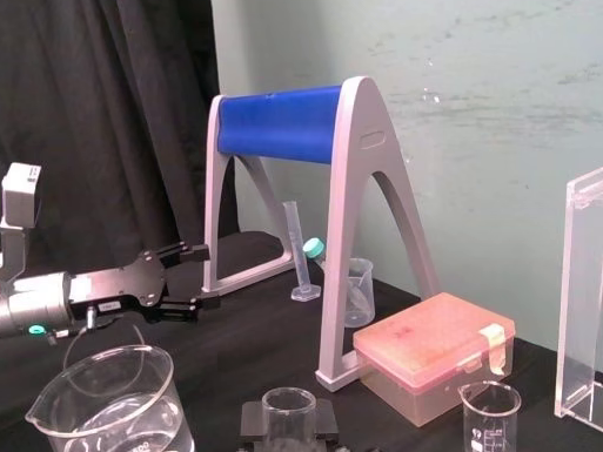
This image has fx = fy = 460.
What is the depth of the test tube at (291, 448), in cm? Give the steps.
Physical size ≈ 1.6 cm
Opposite edges: (264, 448), (313, 448)
Size in pixels = 313 - 264 = 49 px
Depth = focal length × physical size / size in pixels = 460 × 1.6 / 49 = 15.0 cm
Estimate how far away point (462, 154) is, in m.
0.762
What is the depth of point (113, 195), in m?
1.176
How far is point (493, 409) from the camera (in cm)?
34.0
